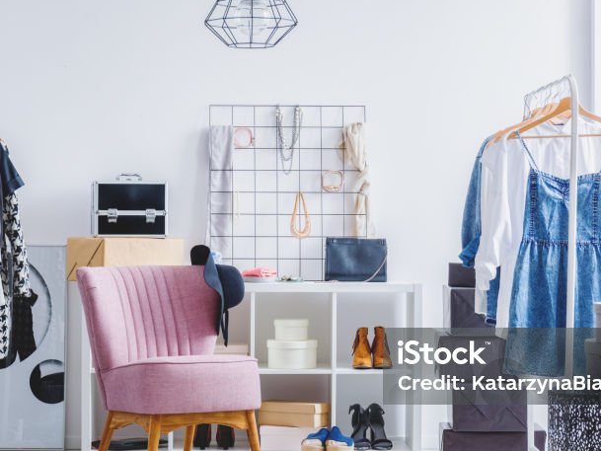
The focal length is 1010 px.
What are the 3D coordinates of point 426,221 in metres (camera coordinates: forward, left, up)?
(5.22, -0.65, 0.02)

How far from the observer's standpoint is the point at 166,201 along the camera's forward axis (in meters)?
4.90

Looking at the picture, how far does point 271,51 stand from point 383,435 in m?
2.02

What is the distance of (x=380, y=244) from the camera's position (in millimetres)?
5010

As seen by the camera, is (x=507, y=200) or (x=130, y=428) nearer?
(x=507, y=200)

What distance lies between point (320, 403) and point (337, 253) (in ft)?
2.49

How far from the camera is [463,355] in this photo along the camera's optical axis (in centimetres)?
455

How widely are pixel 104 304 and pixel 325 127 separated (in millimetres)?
1612

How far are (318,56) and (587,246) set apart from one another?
84.9 inches

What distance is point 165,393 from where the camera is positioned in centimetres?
403

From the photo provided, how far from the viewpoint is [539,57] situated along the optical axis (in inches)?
208

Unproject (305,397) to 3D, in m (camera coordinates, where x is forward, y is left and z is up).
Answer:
(5.21, -0.03, -0.89)

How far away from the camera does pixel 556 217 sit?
140 inches

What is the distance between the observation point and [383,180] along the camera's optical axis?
17.2 feet

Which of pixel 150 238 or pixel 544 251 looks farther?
pixel 150 238

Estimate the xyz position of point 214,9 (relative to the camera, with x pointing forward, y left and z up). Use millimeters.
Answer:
(5077, 429, 1078)

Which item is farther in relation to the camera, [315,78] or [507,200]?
[315,78]

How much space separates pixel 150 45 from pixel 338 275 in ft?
5.05

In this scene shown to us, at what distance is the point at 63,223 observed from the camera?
5148 mm

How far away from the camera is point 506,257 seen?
12.2 feet

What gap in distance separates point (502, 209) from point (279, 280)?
1.59m
